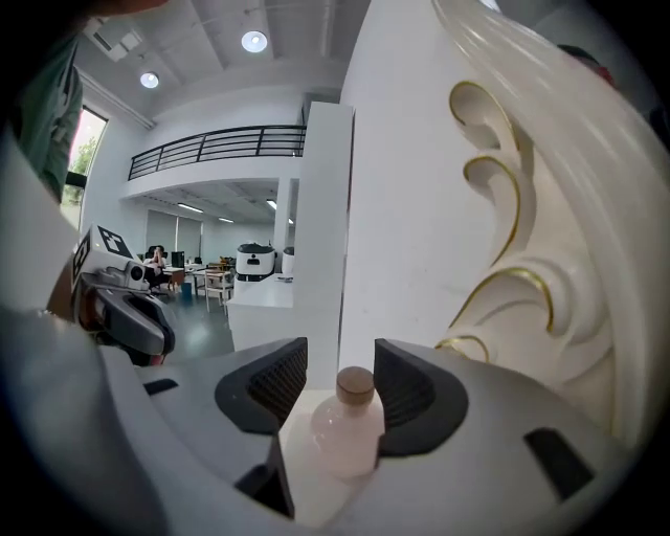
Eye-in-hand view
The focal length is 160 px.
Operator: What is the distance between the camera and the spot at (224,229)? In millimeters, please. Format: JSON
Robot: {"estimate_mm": 5595}
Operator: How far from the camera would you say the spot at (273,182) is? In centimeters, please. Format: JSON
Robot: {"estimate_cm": 282.8}
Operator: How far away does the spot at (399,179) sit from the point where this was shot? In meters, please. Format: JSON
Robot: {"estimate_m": 0.255}
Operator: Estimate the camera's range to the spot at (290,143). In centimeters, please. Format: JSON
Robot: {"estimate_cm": 274.4}
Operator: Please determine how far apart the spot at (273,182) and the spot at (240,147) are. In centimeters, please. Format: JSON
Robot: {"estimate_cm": 120.1}
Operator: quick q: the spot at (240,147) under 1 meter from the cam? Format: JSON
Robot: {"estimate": false}
